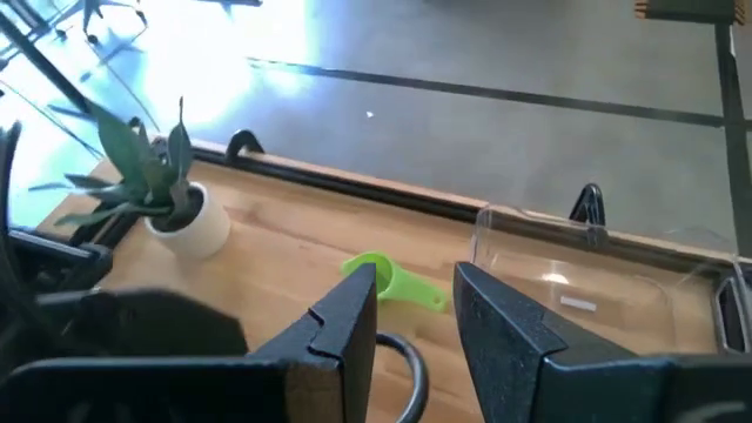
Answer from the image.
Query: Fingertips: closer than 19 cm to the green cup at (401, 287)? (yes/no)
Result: no
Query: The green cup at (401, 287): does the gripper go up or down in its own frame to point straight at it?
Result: down
